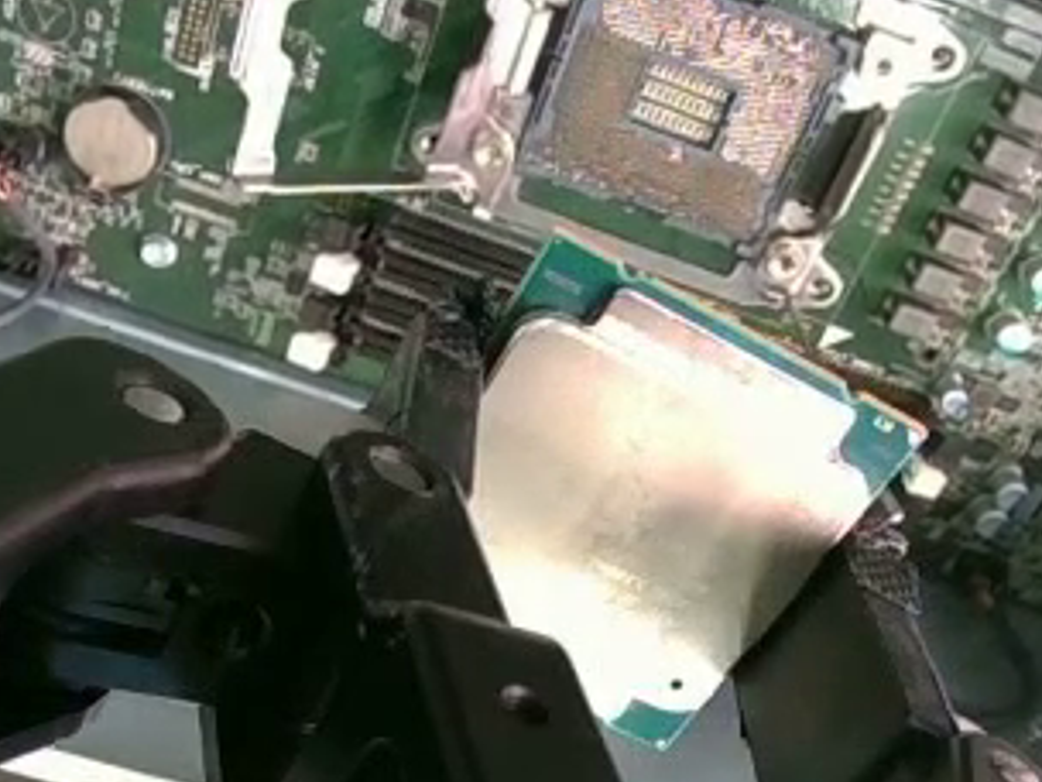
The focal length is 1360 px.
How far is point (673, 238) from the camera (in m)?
0.307
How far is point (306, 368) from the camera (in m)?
0.330
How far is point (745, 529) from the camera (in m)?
0.147
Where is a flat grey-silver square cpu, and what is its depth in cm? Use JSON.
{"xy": [659, 488], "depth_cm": 14.4}
